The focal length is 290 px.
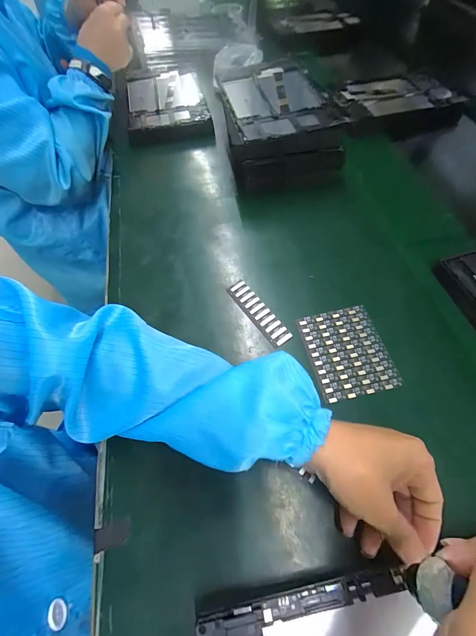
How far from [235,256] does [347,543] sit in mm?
319

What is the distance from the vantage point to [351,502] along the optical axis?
20.0 cm

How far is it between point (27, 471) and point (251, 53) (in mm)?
750

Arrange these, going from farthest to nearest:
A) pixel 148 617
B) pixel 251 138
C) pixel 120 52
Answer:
pixel 120 52, pixel 251 138, pixel 148 617

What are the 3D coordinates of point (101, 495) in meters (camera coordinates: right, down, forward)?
(-0.122, 0.158, 0.263)

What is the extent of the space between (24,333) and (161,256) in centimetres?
22.0

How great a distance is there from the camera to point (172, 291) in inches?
14.49

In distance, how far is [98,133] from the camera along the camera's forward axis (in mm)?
491

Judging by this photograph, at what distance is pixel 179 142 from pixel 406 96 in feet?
1.46

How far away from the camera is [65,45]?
1.865ft

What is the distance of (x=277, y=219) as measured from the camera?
1.385 feet

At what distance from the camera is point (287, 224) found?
1.376 ft

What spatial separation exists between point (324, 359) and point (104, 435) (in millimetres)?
223

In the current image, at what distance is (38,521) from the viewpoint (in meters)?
0.23

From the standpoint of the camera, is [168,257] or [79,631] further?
[168,257]

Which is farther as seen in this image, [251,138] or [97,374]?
[251,138]

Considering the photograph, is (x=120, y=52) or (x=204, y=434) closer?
(x=204, y=434)

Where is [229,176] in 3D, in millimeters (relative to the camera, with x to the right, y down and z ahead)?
(-14, -226, 473)

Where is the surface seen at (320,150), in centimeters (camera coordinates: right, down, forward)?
(11.5, -23.3, 41.1)

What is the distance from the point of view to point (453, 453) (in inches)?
10.73

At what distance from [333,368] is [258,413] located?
14.3 cm

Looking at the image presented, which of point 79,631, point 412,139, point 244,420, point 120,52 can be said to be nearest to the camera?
point 244,420

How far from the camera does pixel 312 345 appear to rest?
0.33 m
